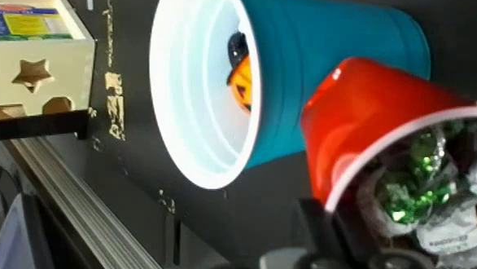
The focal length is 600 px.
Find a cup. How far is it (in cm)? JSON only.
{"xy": [304, 31], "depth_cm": 25.2}
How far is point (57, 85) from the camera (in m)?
0.755
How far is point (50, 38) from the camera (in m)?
0.741
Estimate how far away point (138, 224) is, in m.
0.687
